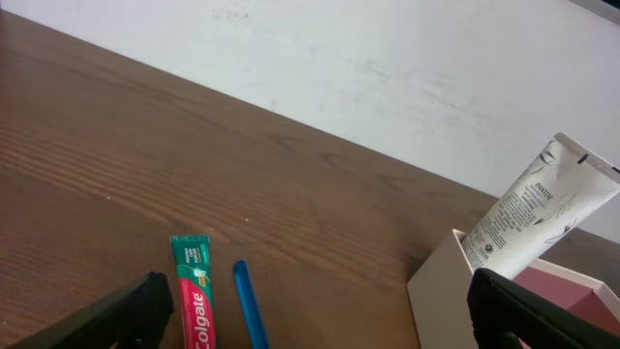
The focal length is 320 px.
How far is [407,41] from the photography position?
21.02 inches

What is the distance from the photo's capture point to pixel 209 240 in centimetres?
31.0

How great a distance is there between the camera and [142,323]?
81 mm

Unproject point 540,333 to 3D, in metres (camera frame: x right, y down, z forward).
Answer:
(0.049, 0.034, 0.067)

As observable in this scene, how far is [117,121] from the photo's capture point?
1.338 feet

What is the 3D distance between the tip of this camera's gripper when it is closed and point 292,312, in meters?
0.205

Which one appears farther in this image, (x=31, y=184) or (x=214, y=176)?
(x=214, y=176)

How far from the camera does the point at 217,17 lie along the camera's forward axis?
1.745 ft

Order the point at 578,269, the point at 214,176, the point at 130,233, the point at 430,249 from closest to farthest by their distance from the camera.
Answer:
the point at 130,233
the point at 214,176
the point at 430,249
the point at 578,269

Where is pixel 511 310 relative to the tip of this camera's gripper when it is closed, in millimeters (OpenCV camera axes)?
(49, -1, -20)

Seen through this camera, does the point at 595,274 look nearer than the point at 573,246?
Yes

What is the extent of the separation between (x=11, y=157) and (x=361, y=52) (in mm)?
492

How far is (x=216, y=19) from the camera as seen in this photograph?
0.534 m

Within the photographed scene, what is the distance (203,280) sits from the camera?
0.831ft

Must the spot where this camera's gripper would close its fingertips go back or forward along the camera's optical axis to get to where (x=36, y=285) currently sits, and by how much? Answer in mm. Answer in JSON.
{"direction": "forward", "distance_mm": 127}

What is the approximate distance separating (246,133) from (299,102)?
0.466 ft

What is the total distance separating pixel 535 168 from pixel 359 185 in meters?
0.269

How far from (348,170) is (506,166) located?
1.171 feet

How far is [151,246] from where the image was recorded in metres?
0.281

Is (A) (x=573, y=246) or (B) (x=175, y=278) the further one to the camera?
(A) (x=573, y=246)

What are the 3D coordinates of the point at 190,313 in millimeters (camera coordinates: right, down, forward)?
(-90, 102, 231)

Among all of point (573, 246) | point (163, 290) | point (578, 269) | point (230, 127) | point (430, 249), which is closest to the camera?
point (163, 290)

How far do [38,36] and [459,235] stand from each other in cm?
69.2

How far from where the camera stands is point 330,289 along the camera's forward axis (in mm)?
317

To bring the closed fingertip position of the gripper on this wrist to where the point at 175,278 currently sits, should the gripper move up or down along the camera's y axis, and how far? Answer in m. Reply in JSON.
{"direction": "down", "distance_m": 0.054}

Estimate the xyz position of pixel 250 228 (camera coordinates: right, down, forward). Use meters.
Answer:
(-0.068, 0.058, 0.344)

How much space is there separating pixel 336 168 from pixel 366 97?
16.0 cm
